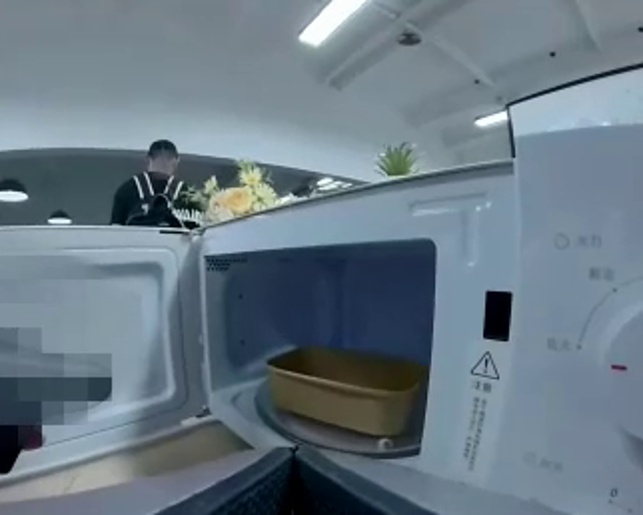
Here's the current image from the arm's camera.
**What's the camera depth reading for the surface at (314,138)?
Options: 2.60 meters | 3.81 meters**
3.81 meters

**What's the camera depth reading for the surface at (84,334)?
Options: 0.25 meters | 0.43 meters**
0.25 meters

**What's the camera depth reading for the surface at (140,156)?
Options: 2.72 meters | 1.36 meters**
2.72 meters

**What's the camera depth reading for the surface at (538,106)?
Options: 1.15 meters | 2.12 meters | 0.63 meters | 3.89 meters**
1.15 meters

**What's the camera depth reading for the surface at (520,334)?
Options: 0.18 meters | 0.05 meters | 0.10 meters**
0.10 meters

